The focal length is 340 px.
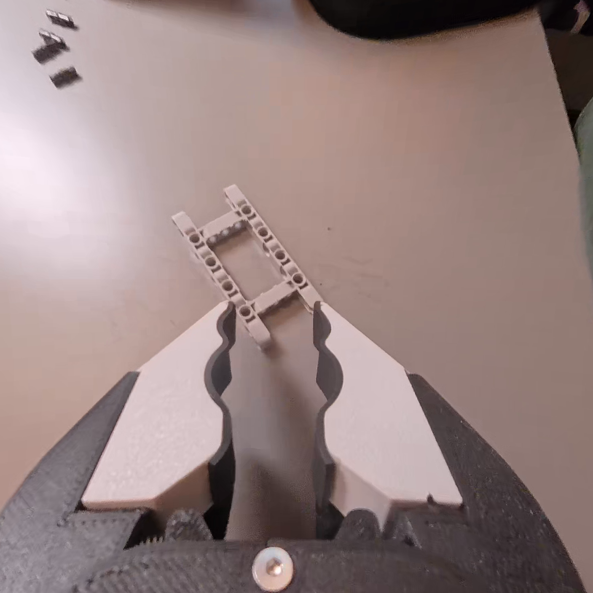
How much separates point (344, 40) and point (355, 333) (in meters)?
0.236

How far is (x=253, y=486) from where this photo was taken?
143 millimetres

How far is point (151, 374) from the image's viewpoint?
0.089 metres

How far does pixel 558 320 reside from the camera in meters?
0.193

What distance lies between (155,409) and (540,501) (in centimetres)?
17.9

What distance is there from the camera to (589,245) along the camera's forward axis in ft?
0.702

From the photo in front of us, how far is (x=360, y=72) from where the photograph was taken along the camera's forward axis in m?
0.249

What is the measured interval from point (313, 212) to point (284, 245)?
28 millimetres

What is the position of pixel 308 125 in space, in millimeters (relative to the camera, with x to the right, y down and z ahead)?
(6, -104, 227)

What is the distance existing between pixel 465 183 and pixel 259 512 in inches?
8.53

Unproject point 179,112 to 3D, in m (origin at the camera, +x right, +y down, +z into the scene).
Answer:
(-0.073, -0.111, 0.220)

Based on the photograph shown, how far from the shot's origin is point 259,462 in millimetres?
147

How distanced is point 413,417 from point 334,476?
2.5cm

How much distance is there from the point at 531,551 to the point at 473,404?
4.95 inches

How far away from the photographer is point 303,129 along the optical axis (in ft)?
0.740

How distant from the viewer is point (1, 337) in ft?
0.510

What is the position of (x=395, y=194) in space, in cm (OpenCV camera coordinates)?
(5.7, -5.8, 21.4)

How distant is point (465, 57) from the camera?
0.865 ft
